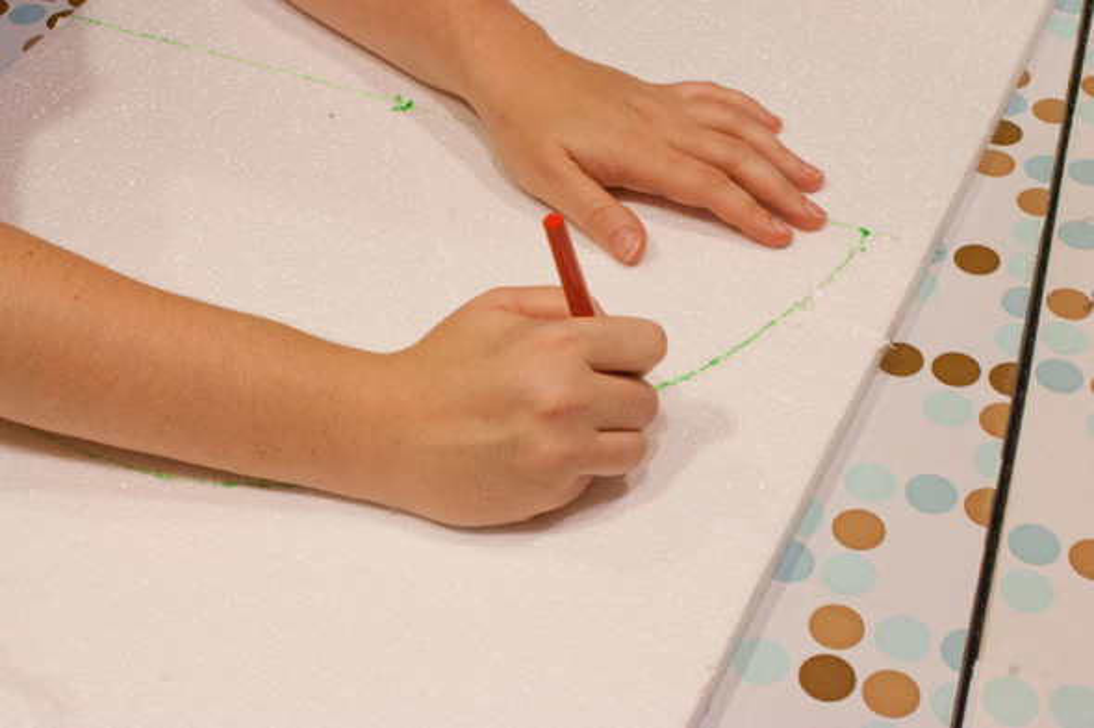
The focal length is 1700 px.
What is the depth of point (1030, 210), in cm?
93.3
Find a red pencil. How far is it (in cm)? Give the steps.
Location: (568, 267)
Edge pixels: (551, 213), (585, 315)
Apparent size = sqrt((585 - 551)^2 + (315 - 213)^2) = 108 px
Actual size ≈ 5.0 cm
Distance = focal length * actual size / apparent size = 1700 * 5.0 / 108 = 78.7 cm
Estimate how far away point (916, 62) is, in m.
0.990
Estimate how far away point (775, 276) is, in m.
0.904
